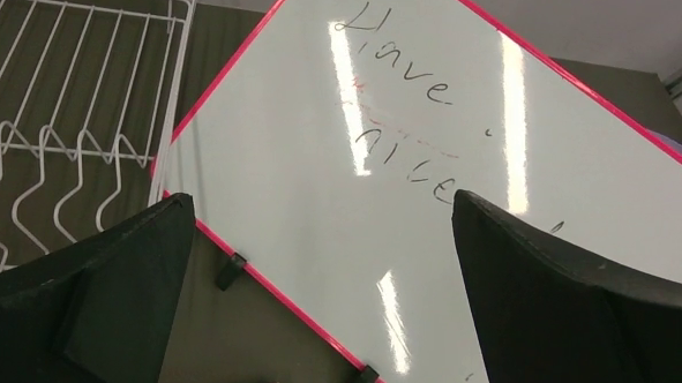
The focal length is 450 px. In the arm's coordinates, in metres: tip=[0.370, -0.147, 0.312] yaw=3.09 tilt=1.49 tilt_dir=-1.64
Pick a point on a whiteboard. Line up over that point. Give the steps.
Whiteboard: at (377, 97)
Going straight down, the gripper lands at: (231, 358)
Offset right in the image ≈ 0.086 m
Offset up in the image ≈ 0.186 m
Image right, in the arm's axes = (cos(yaw), sin(yaw)) = (cos(3.09), sin(3.09)) = (-0.999, 0.052)
Image up, in the arm's axes = (-sin(yaw), cos(yaw)) = (-0.052, -0.999)
Move = offset right × image right + offset up × image up = 0.086 × (-0.999, 0.052) + 0.186 × (-0.052, -0.999) = (-0.096, -0.181) m
New position = tip + move = (0.370, -0.147) + (-0.096, -0.181) = (0.274, -0.328) m
Distance to move = √((-0.096)² + (-0.181)²) = 0.205 m
Lined up already (within 0.02 m)? 0.205 ≥ 0.02, so no
